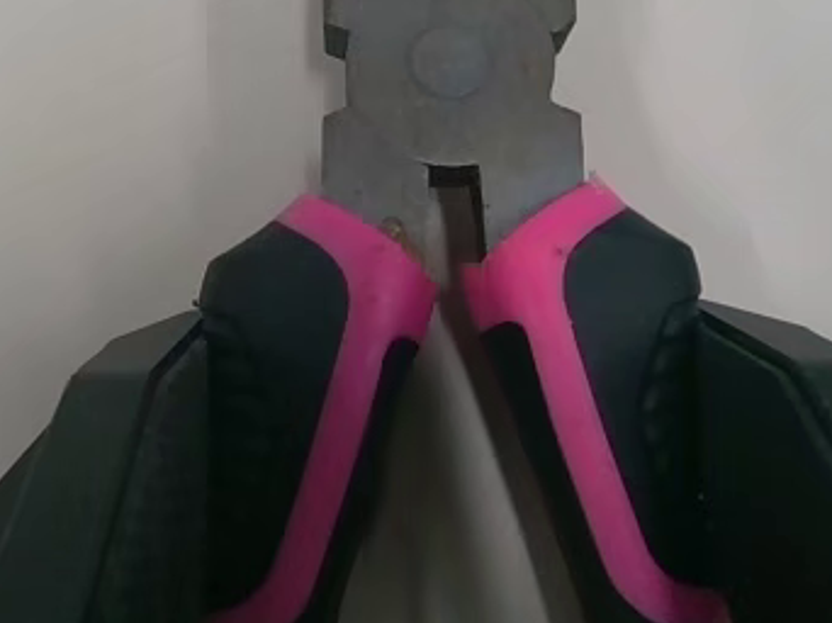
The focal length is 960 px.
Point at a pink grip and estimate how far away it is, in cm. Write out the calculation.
Location: (516, 288)
Endpoints: (536, 215), (636, 609)
Apparent span = √((636 - 536)² + (609 - 215)²) = 406 px
Physical span ≈ 3.8 cm
Distance = focal length × physical span / apparent span = 960 × 3.8 / 406 = 9.0 cm
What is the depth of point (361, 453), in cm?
8.7
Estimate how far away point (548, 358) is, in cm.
8.7
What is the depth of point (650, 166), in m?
0.10
